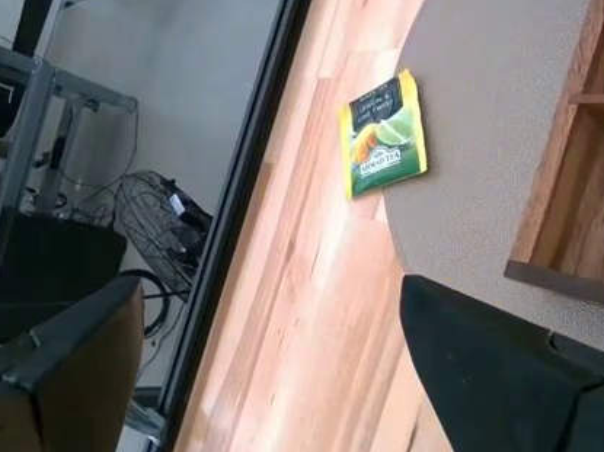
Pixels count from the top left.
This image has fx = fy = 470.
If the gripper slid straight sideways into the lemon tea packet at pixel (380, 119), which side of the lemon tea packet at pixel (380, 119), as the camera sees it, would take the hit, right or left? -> left
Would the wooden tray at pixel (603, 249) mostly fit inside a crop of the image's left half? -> no
